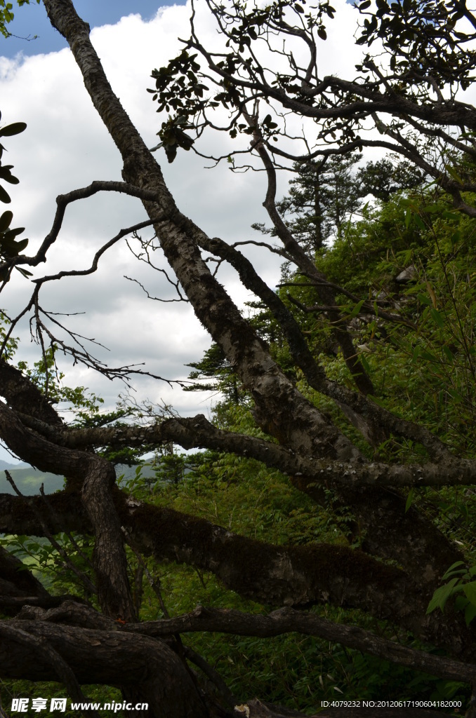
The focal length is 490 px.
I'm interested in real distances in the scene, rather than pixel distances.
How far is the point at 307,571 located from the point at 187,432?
108 centimetres

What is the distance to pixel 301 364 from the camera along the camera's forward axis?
12.0 feet

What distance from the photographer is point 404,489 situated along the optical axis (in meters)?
3.99

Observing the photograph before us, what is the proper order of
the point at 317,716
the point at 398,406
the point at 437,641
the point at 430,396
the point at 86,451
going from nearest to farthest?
the point at 317,716 < the point at 437,641 < the point at 86,451 < the point at 430,396 < the point at 398,406

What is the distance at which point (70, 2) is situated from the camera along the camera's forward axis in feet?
17.3

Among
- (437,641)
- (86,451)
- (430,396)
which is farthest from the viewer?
(430,396)

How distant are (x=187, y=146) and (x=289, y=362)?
11.3 m

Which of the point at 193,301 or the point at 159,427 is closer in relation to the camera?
the point at 159,427

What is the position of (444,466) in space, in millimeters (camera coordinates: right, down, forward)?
(1125, 588, 2676)

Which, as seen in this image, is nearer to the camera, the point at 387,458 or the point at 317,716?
the point at 317,716

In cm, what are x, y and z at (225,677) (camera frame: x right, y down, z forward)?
(-10, 258, 396)

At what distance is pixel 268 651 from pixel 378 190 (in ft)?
79.7

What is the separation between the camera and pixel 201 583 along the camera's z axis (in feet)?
15.9

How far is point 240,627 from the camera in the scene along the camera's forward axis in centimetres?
232

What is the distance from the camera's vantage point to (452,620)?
2.66 meters

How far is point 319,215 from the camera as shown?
25234mm

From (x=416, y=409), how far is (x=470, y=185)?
90.3 inches

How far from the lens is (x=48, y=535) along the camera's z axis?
244 centimetres

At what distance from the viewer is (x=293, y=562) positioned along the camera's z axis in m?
2.92

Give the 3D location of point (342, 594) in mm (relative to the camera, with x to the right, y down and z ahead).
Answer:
(605, 1371, 2844)

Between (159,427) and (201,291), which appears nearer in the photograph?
(159,427)

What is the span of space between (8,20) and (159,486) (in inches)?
272

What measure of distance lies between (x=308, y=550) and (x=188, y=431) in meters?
1.02
